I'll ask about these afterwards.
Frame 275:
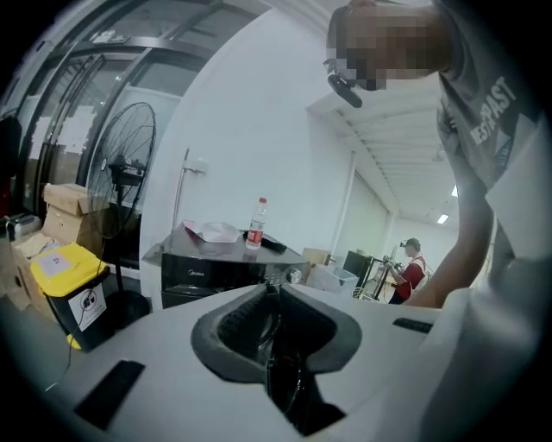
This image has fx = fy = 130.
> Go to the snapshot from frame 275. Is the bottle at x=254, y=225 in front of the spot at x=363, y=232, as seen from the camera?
yes
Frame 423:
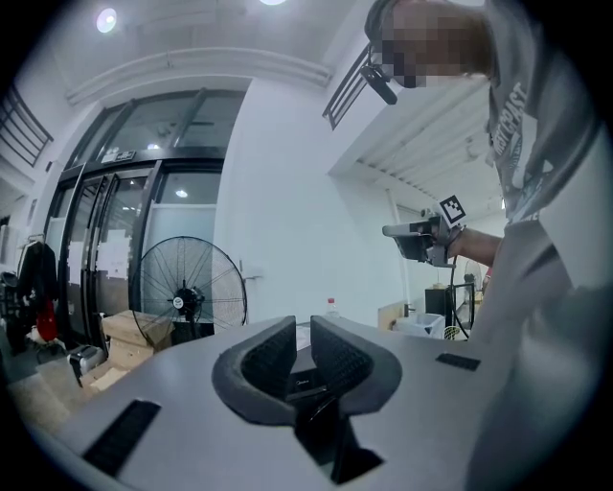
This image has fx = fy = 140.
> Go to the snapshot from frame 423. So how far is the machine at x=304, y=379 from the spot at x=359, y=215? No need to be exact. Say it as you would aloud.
one thousand six hundred eighty-eight millimetres
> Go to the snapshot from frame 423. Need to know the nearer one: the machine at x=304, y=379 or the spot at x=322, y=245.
the machine at x=304, y=379
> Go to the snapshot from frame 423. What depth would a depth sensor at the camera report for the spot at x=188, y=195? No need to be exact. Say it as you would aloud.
one thousand three hundred sixty-four millimetres
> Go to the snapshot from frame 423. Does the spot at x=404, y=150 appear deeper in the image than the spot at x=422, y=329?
yes
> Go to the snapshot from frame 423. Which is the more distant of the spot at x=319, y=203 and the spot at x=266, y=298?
the spot at x=319, y=203
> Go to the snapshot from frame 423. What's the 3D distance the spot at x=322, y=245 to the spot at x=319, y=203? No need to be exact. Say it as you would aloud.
four hundred sixty millimetres
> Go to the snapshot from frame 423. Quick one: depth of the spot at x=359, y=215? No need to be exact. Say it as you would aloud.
one thousand six hundred ninety-one millimetres
